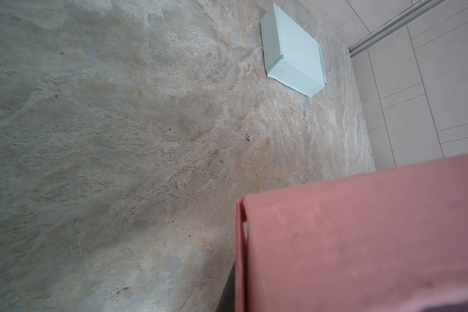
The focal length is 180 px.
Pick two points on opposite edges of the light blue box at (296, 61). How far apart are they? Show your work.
Real span ≈ 17.1 cm
Edges: (261, 30), (323, 86)
Span in pixels = √((323 − 261)² + (86 − 30)²) = 84 px
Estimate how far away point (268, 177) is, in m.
0.290
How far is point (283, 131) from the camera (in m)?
0.340
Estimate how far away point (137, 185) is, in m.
0.174
